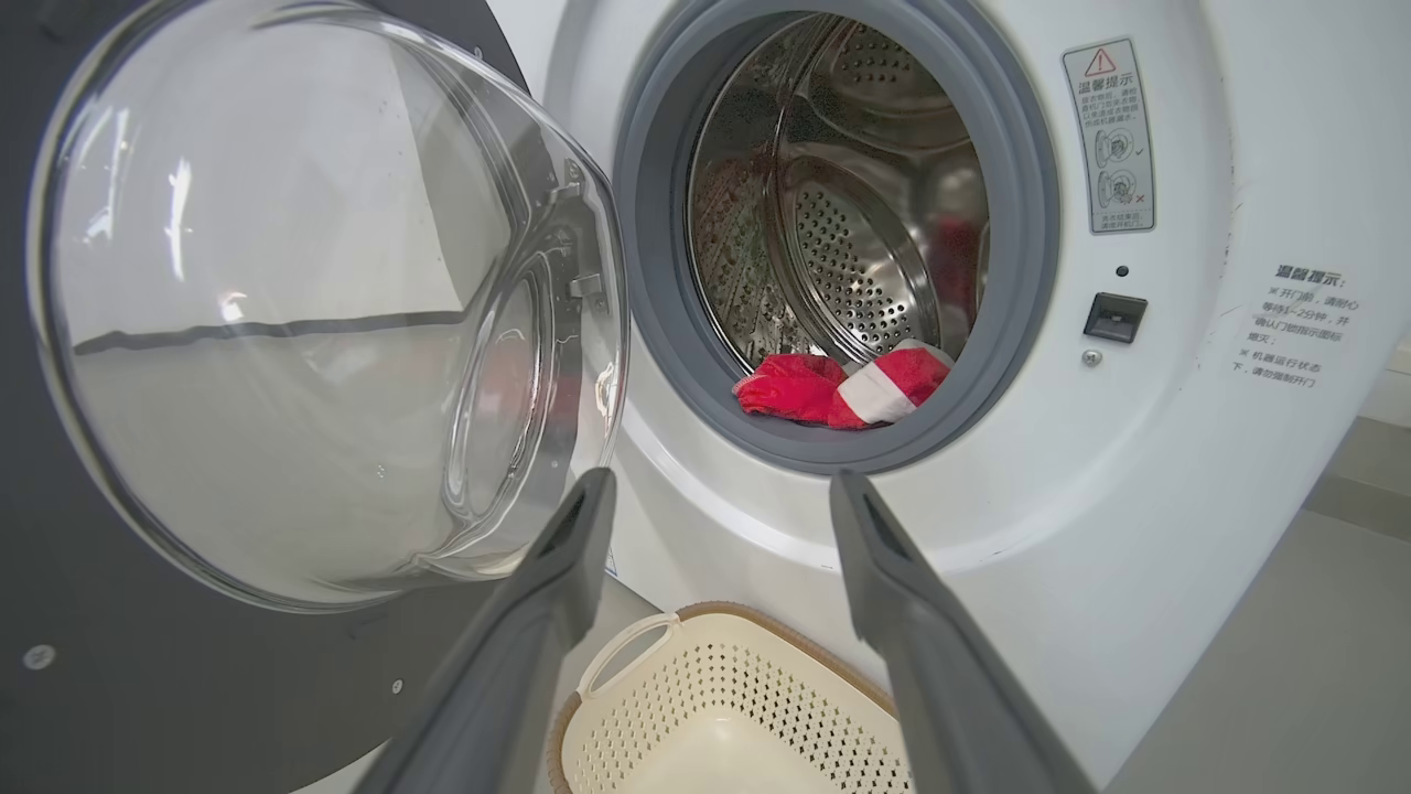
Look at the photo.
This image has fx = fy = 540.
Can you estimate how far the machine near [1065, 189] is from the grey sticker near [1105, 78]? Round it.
~5cm.
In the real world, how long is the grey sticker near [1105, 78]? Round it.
~8cm.
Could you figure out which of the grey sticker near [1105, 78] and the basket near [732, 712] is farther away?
The basket.
